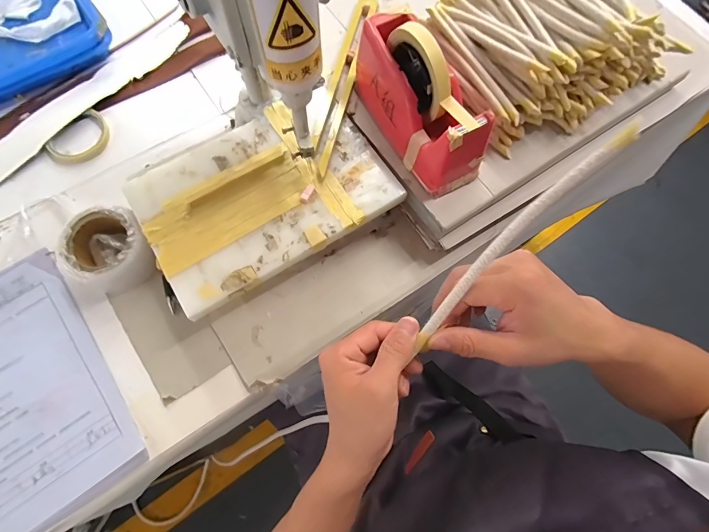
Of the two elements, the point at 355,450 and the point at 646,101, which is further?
the point at 646,101

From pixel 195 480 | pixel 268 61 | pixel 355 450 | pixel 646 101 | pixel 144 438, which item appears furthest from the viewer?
pixel 195 480

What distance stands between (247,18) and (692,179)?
1556 mm

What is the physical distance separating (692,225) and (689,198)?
0.346 ft

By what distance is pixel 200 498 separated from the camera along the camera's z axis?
98.5 centimetres

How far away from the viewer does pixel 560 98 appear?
0.459 meters

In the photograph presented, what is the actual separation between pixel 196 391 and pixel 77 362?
0.151 metres

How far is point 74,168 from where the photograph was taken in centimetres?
52.7

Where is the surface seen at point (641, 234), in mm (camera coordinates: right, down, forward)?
(1077, -113, 1405)

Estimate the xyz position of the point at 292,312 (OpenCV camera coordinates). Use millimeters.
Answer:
(-80, 61, 470)

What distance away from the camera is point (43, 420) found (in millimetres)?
411

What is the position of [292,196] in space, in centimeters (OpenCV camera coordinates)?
(-7.7, -8.4, 45.8)

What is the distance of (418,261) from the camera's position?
0.501m

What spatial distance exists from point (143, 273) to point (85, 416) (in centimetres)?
17.8

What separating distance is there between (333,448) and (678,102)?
2.177 feet

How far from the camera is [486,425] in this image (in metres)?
0.507

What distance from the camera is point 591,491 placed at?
0.267 meters

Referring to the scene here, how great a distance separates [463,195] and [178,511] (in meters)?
1.104

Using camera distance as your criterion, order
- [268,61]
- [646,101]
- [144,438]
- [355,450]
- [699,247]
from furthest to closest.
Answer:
[699,247] > [646,101] > [144,438] > [268,61] > [355,450]

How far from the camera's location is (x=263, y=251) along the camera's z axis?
0.433 metres

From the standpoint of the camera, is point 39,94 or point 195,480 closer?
point 39,94

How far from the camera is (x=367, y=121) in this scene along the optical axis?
1.641ft

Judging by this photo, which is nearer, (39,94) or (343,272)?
(343,272)
